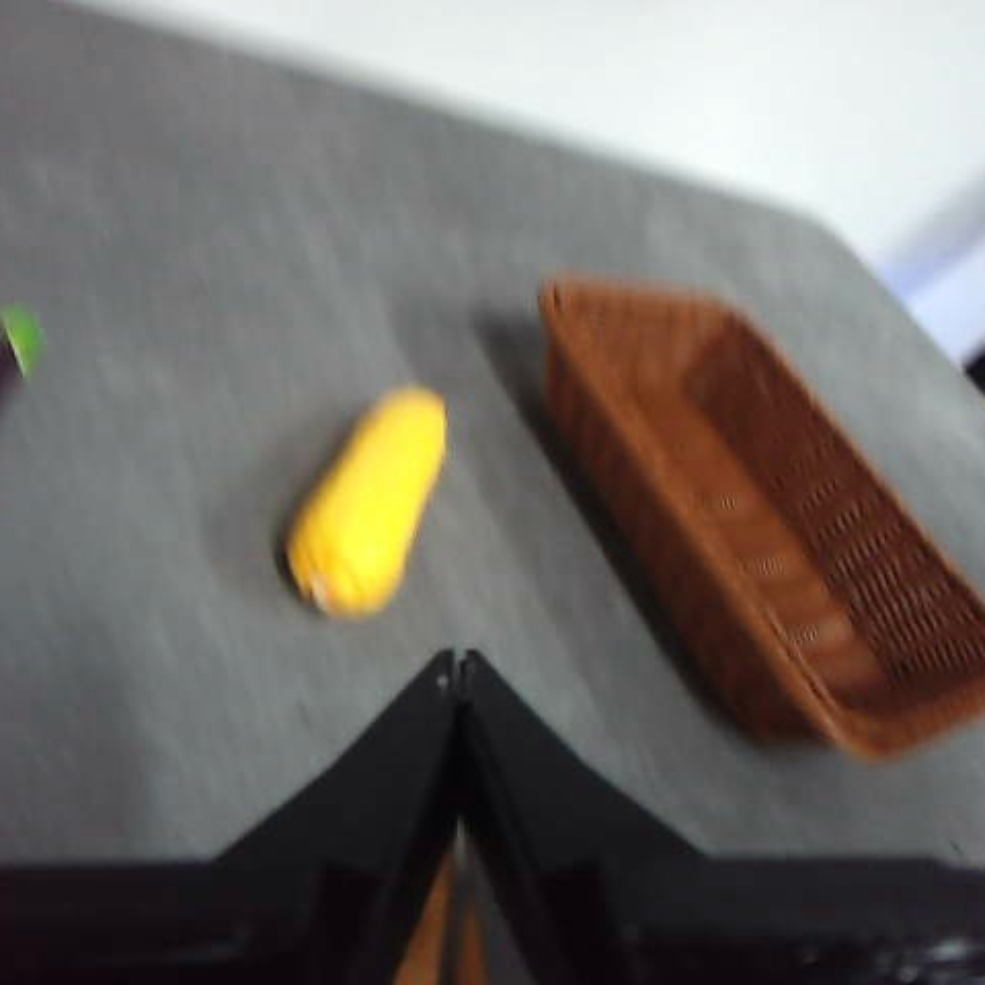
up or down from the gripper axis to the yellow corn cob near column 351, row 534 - down
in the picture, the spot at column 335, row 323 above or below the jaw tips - above
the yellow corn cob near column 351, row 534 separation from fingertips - 9.1in
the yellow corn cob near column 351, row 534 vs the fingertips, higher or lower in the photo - higher
